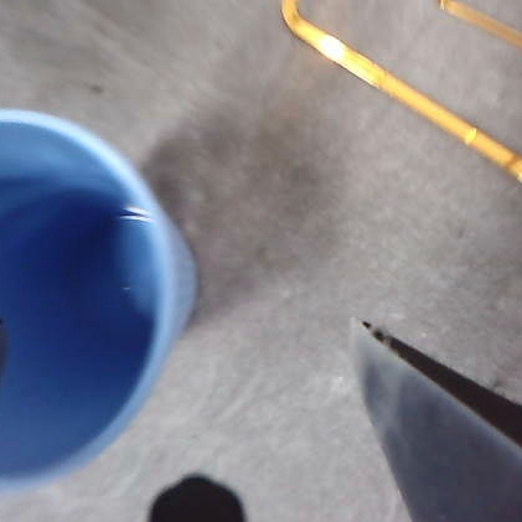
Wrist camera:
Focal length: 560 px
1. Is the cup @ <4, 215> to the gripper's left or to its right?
left
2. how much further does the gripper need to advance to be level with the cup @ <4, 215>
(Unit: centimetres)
4.9 centimetres
